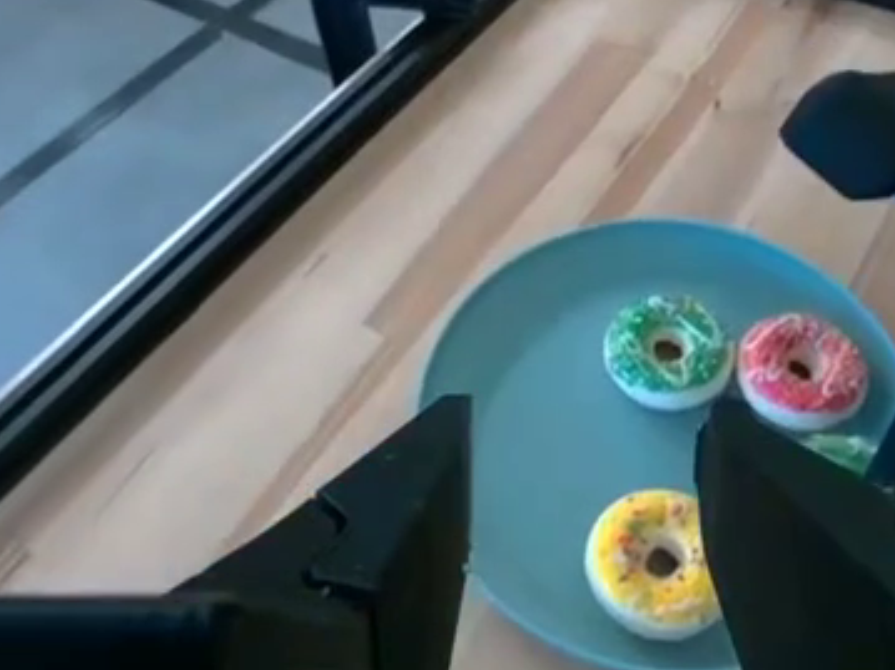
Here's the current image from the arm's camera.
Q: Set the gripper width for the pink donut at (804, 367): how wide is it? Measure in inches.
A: Approximately 1.9 in
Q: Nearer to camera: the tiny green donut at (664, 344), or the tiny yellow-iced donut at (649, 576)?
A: The tiny yellow-iced donut
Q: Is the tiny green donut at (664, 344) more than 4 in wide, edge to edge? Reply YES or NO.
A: NO
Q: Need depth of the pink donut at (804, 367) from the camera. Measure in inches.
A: Approximately 12.6 in
